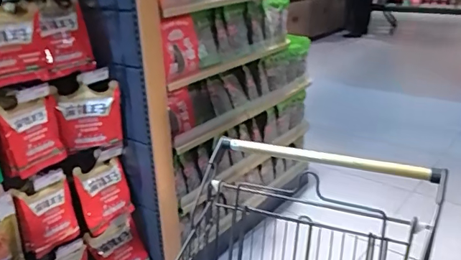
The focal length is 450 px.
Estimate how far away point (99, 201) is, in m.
1.735
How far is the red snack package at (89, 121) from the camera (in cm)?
164.6
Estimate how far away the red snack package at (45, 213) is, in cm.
155.2
